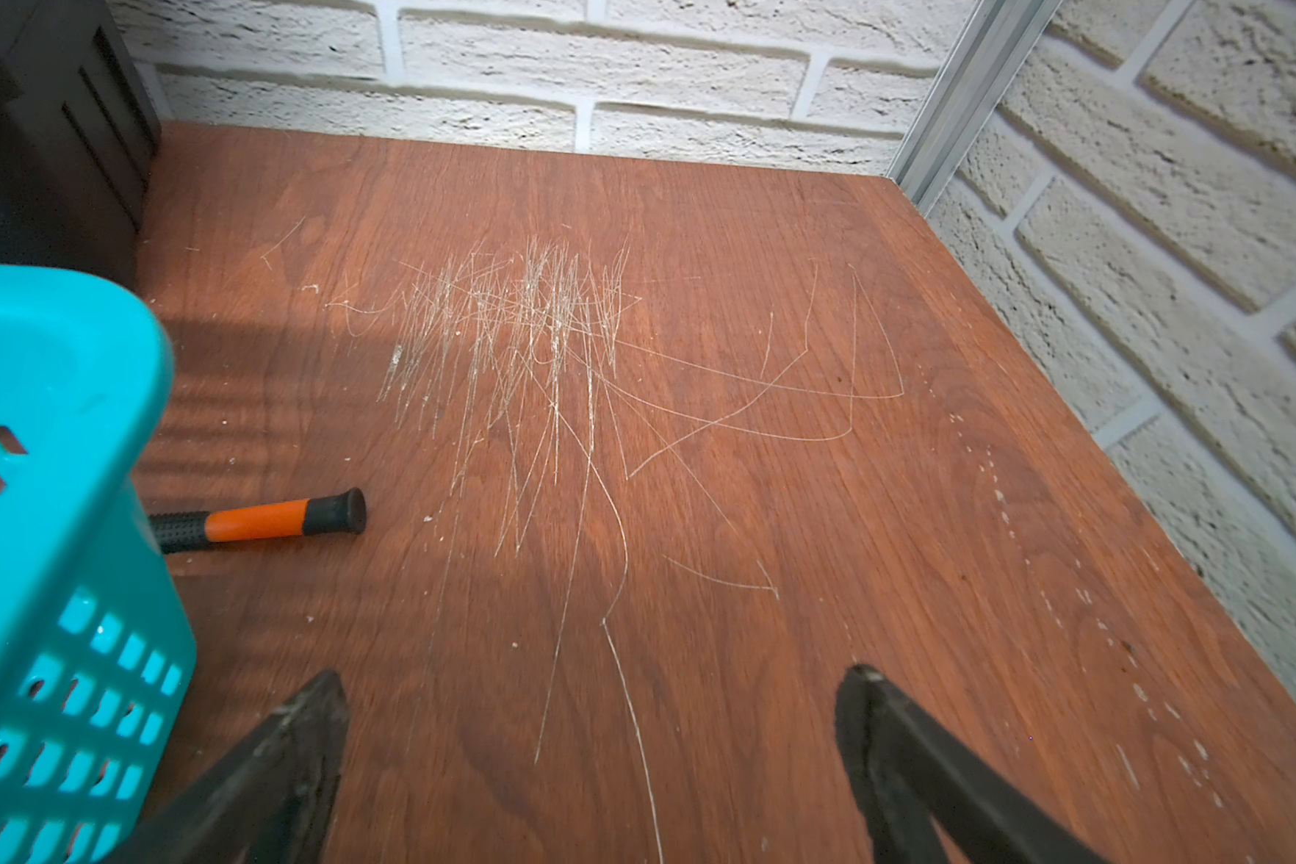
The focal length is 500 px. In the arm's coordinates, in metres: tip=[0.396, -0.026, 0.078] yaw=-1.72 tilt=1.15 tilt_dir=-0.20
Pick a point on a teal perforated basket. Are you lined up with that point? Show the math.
Teal perforated basket: at (31, 441)
Going straight down, the gripper lands at: (582, 754)
Offset right in the image ~ -0.111 m
Offset up in the image ~ 0.034 m
Image right, in the arm's axes = (cos(yaw), sin(yaw)) = (cos(-1.72), sin(-1.72)) = (-0.149, -0.989)
Image up, in the arm's axes = (-sin(yaw), cos(yaw)) = (0.989, -0.149)
Move = offset right * image right + offset up * image up = -0.111 * (-0.149, -0.989) + 0.034 * (0.989, -0.149) = (0.050, 0.105) m
Target = tip + move = (0.396, -0.026) + (0.050, 0.105) = (0.446, 0.079) m
Distance to move = sqrt(0.050**2 + 0.105**2) = 0.116 m
Lined up (within 0.02 m)? 0.116 >= 0.02, so no
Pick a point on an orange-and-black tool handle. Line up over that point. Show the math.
Orange-and-black tool handle: at (259, 520)
Going straight down, the gripper lands at: (582, 754)
Offset right in the image ~ -0.112 m
Offset up in the image ~ 0.058 m
Image right, in the arm's axes = (cos(yaw), sin(yaw)) = (cos(-1.72), sin(-1.72)) = (-0.149, -0.989)
Image up, in the arm's axes = (-sin(yaw), cos(yaw)) = (0.989, -0.149)
Move = offset right * image right + offset up * image up = -0.112 * (-0.149, -0.989) + 0.058 * (0.989, -0.149) = (0.074, 0.102) m
Target = tip + move = (0.396, -0.026) + (0.074, 0.102) = (0.470, 0.076) m
Distance to move = sqrt(0.074**2 + 0.102**2) = 0.126 m
Lined up before the move (within 0.02 m)? 0.126 >= 0.02, so no
